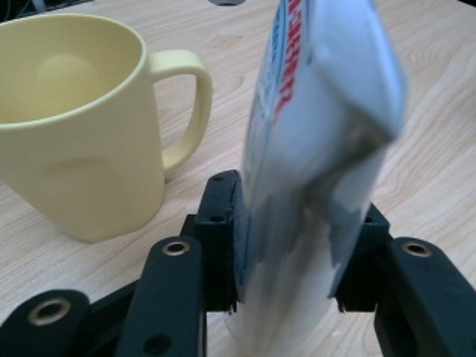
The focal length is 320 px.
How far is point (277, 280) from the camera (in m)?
0.070
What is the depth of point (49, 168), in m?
0.132
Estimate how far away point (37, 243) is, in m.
0.194
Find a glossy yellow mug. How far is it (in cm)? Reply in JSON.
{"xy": [42, 95], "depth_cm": 18.1}
